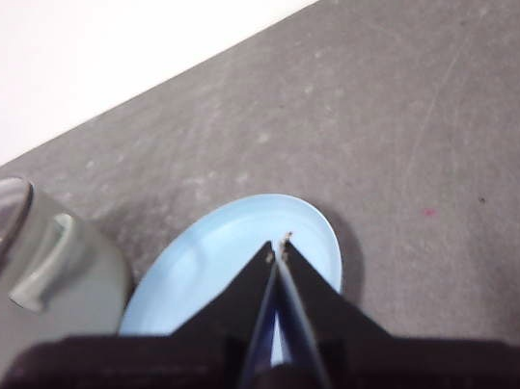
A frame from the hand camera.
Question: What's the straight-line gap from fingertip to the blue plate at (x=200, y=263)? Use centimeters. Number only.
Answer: 29.1

